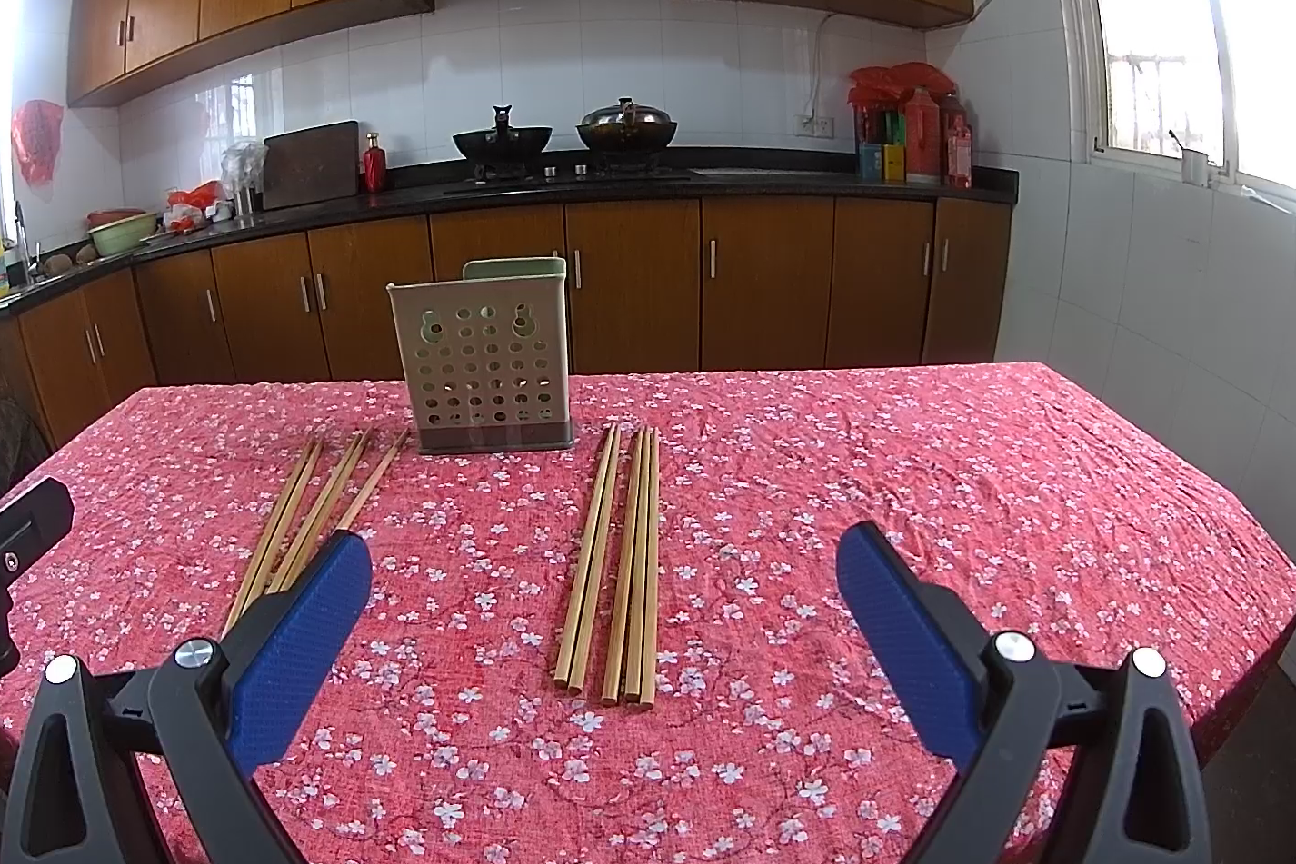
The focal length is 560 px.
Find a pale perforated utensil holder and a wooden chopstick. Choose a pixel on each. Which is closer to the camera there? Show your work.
Pale perforated utensil holder: at (482, 343), depth ≈ 42.0 cm
Wooden chopstick: at (593, 511), depth ≈ 36.7 cm
Depths: 36.7 < 42.0
Closer to the camera: wooden chopstick
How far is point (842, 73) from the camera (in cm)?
191.6
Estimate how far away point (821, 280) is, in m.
1.633
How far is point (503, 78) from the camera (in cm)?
187.7
